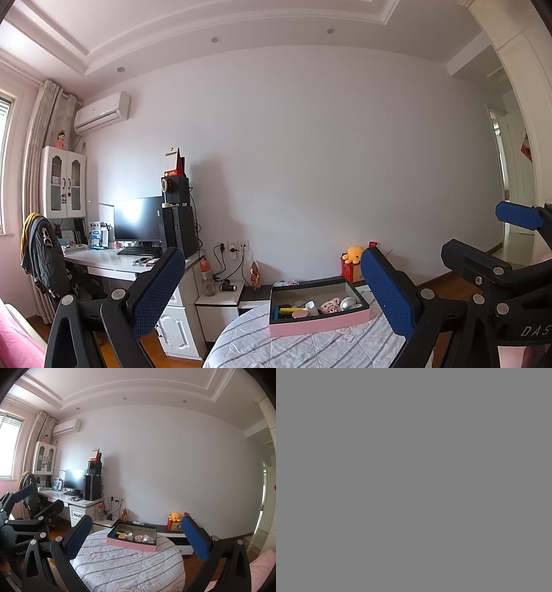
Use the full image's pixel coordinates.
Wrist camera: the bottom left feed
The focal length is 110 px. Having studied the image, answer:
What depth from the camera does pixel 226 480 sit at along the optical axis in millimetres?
1433

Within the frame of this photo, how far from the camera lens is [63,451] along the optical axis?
190.0 centimetres

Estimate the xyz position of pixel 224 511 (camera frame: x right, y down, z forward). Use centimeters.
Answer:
(166.6, 47.7, 144.2)

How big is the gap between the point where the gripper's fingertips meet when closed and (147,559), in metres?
0.438

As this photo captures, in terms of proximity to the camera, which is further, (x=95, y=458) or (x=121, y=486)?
(x=121, y=486)

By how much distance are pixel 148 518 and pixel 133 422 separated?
66.50 inches

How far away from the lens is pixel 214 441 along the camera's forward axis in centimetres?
144.7

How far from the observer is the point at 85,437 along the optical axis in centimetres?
180.7

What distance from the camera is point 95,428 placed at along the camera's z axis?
5.818ft

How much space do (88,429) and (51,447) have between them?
103.2 centimetres

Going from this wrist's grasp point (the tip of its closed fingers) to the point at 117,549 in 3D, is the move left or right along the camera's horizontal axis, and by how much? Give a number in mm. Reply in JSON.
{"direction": "left", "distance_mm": 101}

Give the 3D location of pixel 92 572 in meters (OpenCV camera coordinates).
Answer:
(-0.171, 0.342, 0.292)

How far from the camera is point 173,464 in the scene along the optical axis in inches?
62.23

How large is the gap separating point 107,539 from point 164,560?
33.1cm

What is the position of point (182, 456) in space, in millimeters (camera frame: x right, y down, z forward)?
(742, -481, 1559)

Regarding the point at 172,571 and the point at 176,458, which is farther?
the point at 176,458

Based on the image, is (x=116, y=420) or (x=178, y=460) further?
(x=116, y=420)

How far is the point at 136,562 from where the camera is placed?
402 millimetres

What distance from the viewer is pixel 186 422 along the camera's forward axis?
1516mm

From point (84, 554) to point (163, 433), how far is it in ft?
6.062

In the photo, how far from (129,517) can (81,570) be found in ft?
4.664

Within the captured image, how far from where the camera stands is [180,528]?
4.505ft

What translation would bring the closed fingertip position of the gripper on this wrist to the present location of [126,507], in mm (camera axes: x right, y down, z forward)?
(-152, 304, 1569)

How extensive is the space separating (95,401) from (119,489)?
5.956ft

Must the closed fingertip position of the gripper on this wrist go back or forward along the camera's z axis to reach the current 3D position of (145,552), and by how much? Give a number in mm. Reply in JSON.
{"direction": "forward", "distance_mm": 354}
